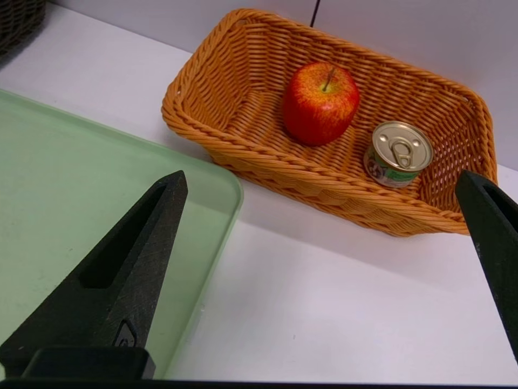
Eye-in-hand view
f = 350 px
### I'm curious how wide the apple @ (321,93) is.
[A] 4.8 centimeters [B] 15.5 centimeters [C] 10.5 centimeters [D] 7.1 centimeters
D

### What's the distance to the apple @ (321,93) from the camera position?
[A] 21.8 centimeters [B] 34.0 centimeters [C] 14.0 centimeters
B

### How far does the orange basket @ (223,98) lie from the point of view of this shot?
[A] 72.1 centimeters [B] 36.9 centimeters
B

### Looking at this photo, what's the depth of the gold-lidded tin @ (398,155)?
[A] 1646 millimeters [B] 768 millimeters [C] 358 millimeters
C

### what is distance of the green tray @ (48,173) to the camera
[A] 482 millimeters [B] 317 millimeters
B

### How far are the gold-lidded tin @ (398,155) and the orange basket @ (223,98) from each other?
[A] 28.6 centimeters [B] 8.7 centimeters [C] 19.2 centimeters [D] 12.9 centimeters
C

